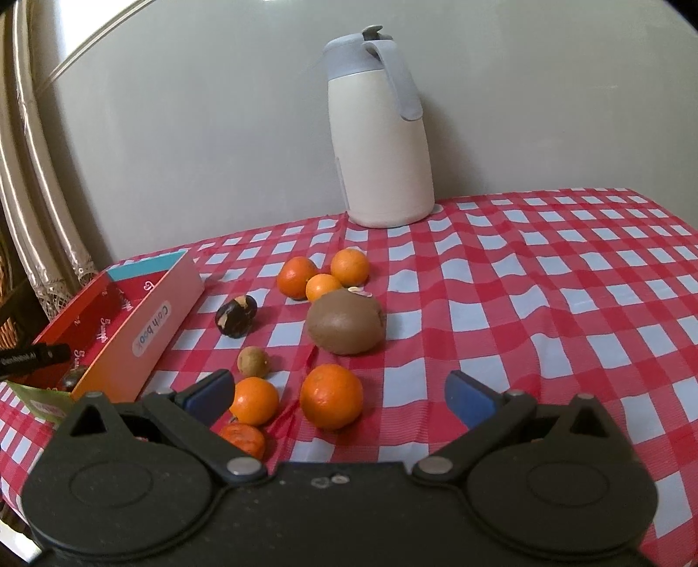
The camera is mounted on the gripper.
Is the tablecloth located at <545, 284> nearer the camera than the surface at <144, 106>, or is it the reverse?
Answer: Closer: the tablecloth located at <545, 284>
From the camera, how far is the surface at <164, 338>?
Answer: I'd estimate 29.8 cm.
Need depth of the surface at <408, 22> from the camera.
Answer: 36.8 cm from the camera.
is the surface at <219, 317> closer than 70 cm to the camera
True or false?
Answer: true
Is the surface at <351, 429> more remote from the camera than the surface at <193, 90>? True or false?
Answer: false
How far away does the surface at <545, 119> sit from the point where this was shot?
Answer: Approximately 41.4 cm.
If you measured straight from the surface at <545, 119> to the tablecloth located at <545, 284> with a ruler, what would you get?
Answer: roughly 37.6 cm
For the log: distance between the surface at <164, 338> and the surface at <193, 90>?
Answer: 45.7 cm or so.
